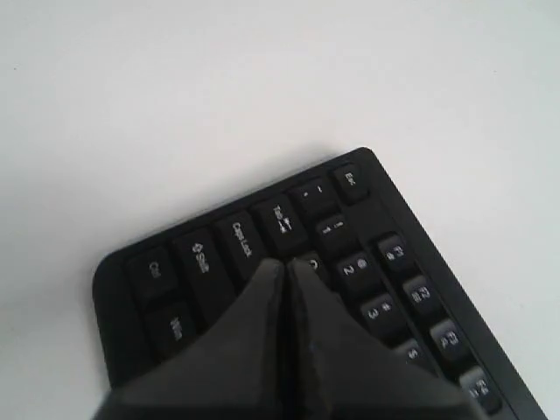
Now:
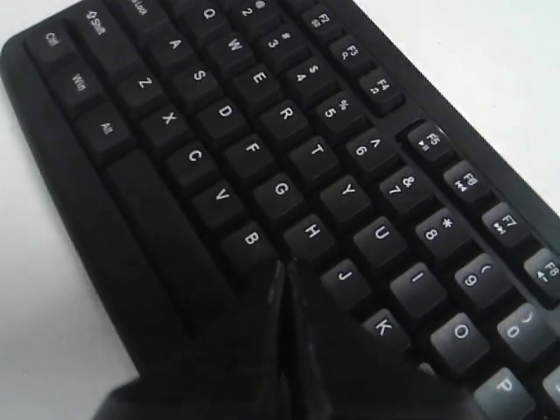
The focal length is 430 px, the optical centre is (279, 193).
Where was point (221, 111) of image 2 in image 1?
hidden
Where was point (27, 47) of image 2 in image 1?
[127, 272]
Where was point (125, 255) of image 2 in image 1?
out of view
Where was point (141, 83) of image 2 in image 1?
hidden
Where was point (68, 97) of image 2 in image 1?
[164, 344]
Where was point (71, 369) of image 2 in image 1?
out of view
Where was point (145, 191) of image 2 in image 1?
out of view
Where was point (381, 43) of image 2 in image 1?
[479, 327]
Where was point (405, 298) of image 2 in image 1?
out of view
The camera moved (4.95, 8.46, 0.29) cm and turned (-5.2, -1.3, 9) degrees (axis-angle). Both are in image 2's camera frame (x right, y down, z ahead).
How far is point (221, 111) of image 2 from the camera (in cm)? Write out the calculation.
Same point in image 1: hidden, so can't triangulate
Depth ≈ 16.3 cm
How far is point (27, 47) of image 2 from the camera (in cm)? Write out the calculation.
Same point in image 1: (127, 272)
Lens distortion: small
With the camera's turn undone = (127, 272) rotated by (5.2, 1.3, -9) degrees = (151, 253)
Disparity in y = 253 - 47 = 206 px
Pixels from centre = 253 - 193 = 60 px
Depth = (focal length × move down - pixels from centre × move ahead) / disparity = (430 × 8.46 - 60 × 0.29) / 206 = (3637.8 - 17.4) / 206 = 3620.4 / 206 = 17.6 cm
